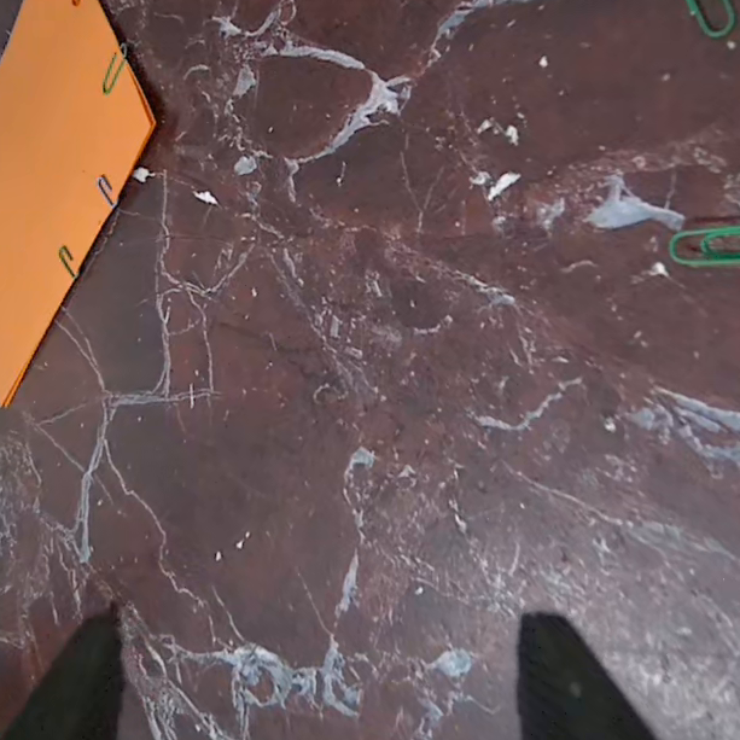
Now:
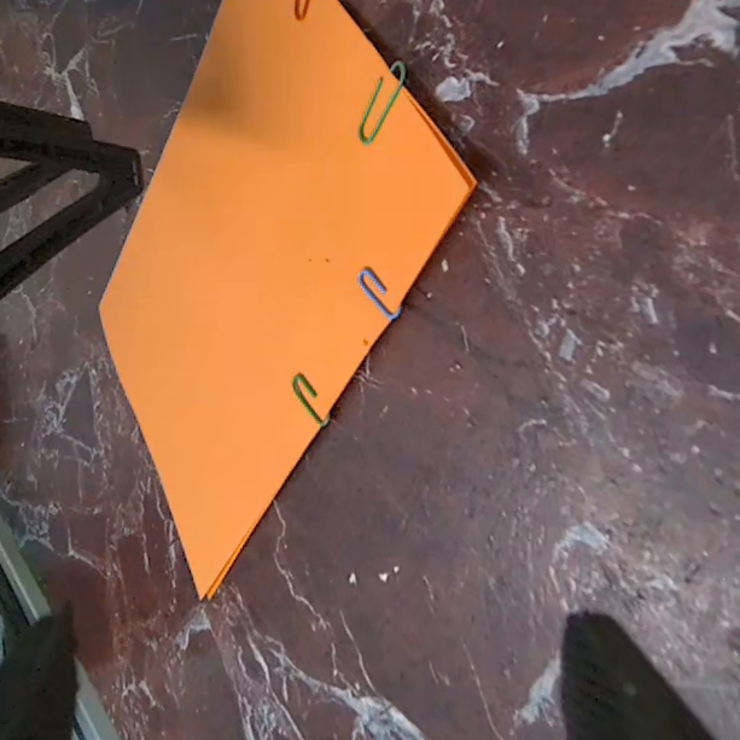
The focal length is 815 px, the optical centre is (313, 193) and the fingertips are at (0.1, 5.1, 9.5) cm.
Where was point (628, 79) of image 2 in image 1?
[346, 139]
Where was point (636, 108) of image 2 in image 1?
[353, 157]
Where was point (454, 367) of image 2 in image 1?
[268, 365]
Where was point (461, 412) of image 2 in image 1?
[276, 397]
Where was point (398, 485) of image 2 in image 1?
[241, 467]
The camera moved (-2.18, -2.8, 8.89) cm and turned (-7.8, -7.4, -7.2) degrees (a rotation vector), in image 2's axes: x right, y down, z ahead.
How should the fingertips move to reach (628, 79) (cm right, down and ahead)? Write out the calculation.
In image 1: (346, 139)
Lens distortion: small
Corrected for the turn = (346, 139) rotated by (7.8, 7.4, 7.2) degrees = (468, 36)
Shift in x = 468 - 628 = -160 px
Pixels from centre = 468 - 313 = 155 px
Depth = (focal length × move right - pixels from centre × move ahead) / shift = (815 × (-2.18) - 155 × 8.89) / (-160) = (-1776.7 - 1377.95) / (-160) = -3154.65 / (-160) = 19.7 cm
Right of the camera ≈ 7.7 cm
Down from the camera ≈ -2.6 cm
From the fingertips = (right, down, depth) - fingertips = (7.7, -2.6, 19.7) - (0.1, 5.1, 9.5) = (7.6, -7.7, 10.2) cm
Between the fingers? no
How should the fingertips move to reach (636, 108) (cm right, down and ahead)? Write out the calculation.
In image 1: (353, 157)
Lens distortion: small
Corrected for the turn = (353, 157) rotated by (7.8, 7.4, 7.2) degrees = (473, 55)
Shift in x = 473 - 636 = -163 px
Pixels from centre = 473 - 313 = 160 px
Depth = (focal length × move right - pixels from centre × move ahead) / shift = (815 × (-2.18) - 160 × 8.89) / (-163) = (-1776.7 - 1422.4) / (-163) = -3199.1 / (-163) = 19.6 cm
Right of the camera = (x - centre x) × depth / focal length = (636 - 313) × 19.6 / 815 = 7.8 cm
Down from the camera = (y - centre y) × depth / focal length = (108 - 193) × 19.6 / 815 = -2.0 cm
From the fingertips = (right, down, depth) - fingertips = (7.8, -2.0, 19.6) - (0.1, 5.1, 9.5) = (7.7, -7.1, 10.1) cm
Between the fingers? no
